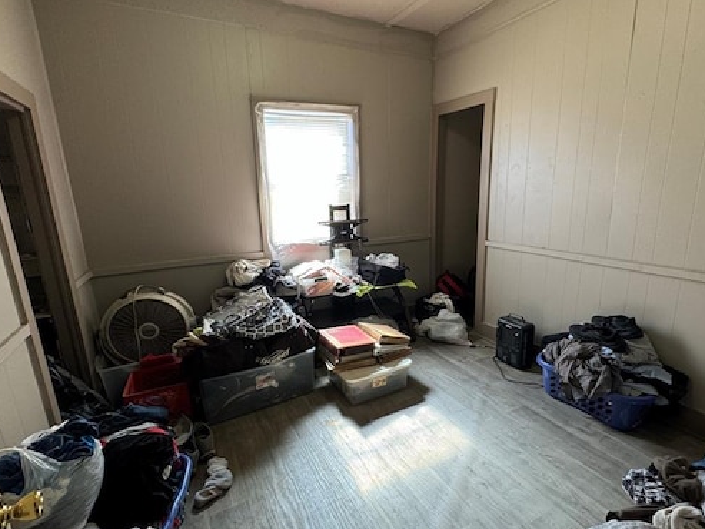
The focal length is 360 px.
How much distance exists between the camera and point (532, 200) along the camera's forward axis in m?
2.69

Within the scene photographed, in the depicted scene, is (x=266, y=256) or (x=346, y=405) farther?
(x=266, y=256)

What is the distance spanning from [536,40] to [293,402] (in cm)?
300

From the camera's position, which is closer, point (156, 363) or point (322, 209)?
point (156, 363)

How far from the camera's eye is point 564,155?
243 centimetres

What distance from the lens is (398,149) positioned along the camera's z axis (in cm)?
351

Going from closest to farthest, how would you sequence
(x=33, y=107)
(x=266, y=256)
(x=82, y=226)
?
(x=33, y=107) < (x=82, y=226) < (x=266, y=256)

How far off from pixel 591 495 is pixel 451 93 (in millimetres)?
3169

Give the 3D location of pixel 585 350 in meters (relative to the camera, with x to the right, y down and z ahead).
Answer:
(1.38, 0.51, 2.05)

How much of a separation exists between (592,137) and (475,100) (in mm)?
1117

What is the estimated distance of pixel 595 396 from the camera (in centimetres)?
196

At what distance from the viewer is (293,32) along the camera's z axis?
2.91 m

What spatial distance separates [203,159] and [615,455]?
3.19 m

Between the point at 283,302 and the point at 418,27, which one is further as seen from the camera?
the point at 418,27

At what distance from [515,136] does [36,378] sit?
3.24 metres

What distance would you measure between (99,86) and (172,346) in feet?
5.75

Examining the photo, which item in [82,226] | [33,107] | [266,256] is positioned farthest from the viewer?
[266,256]

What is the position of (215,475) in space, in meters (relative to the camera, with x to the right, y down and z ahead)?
(-0.65, 1.01, 1.75)

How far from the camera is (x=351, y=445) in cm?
196

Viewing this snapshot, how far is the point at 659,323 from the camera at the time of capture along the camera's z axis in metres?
2.02

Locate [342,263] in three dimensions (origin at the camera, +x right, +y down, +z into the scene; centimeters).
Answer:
(-8, 0, 322)

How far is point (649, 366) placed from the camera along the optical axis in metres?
1.92

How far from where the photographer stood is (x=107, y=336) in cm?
238
